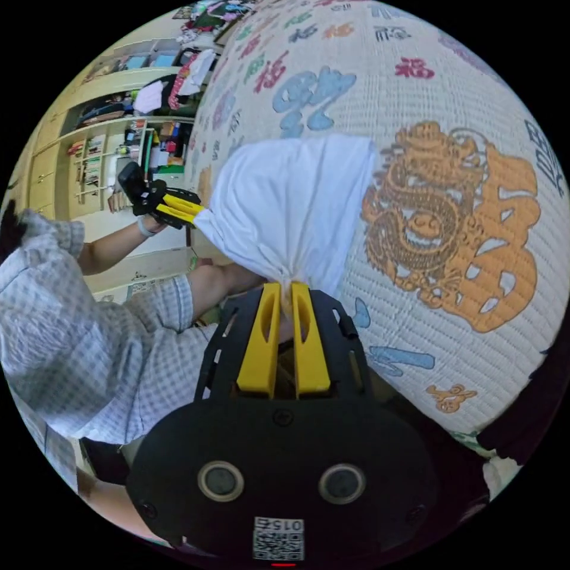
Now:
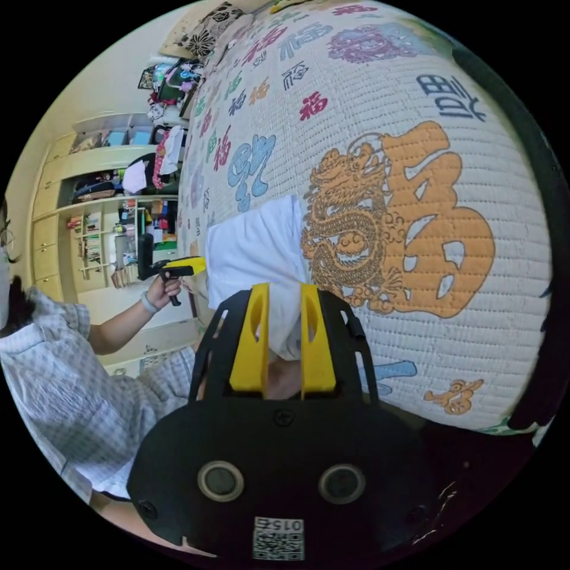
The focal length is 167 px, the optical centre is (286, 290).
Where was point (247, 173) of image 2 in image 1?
[305, 102]
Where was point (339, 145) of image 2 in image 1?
[442, 122]
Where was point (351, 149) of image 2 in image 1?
[454, 134]
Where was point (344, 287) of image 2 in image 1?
[400, 267]
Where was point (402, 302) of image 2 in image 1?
[451, 303]
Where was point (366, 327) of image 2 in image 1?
[407, 313]
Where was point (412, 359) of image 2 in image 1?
[435, 355]
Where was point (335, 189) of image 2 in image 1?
[425, 161]
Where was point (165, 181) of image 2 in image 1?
[182, 102]
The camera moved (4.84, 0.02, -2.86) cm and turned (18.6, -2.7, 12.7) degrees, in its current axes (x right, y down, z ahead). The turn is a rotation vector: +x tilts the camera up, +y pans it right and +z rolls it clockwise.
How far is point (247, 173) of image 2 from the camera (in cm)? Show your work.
In image 1: (305, 102)
Lens distortion: too large to triangulate
Depth by eye ≈ 23.6 cm
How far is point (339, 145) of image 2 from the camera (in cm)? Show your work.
In image 1: (442, 122)
Lens distortion: too large to triangulate
Depth by eye ≈ 12.1 cm
